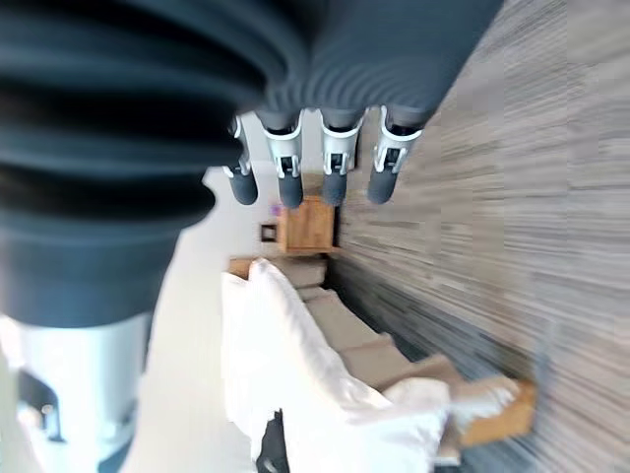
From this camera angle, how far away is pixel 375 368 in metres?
0.76

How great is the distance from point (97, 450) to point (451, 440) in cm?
72.2

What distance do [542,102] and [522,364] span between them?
0.60m

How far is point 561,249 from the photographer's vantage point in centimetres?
66.9

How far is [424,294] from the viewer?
42.05 inches

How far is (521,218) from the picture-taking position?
74.9 centimetres

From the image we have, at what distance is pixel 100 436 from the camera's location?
12.2cm

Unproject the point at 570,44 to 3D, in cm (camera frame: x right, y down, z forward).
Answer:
(55.9, -42.6, 63.3)

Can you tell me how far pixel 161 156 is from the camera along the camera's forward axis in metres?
0.06

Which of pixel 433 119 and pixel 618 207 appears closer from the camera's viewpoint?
pixel 618 207

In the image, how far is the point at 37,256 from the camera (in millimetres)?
69

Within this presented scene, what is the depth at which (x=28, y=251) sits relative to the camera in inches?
2.67

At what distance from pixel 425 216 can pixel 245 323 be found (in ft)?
2.86

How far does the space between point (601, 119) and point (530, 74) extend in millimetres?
211

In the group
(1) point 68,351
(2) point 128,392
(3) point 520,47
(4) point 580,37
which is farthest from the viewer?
(3) point 520,47

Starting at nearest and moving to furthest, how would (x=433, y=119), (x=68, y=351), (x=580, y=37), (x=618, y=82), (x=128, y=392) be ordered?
(x=68, y=351)
(x=128, y=392)
(x=618, y=82)
(x=580, y=37)
(x=433, y=119)

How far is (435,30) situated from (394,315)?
1.25 m

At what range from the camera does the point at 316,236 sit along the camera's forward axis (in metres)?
1.64

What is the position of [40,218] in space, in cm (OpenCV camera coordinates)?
(-5.0, -0.6, 6.0)

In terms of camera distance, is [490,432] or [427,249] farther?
[427,249]

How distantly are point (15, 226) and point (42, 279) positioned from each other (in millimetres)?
16

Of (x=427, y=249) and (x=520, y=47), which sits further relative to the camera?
(x=427, y=249)

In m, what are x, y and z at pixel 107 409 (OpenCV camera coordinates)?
(-0.073, 0.060, 0.118)
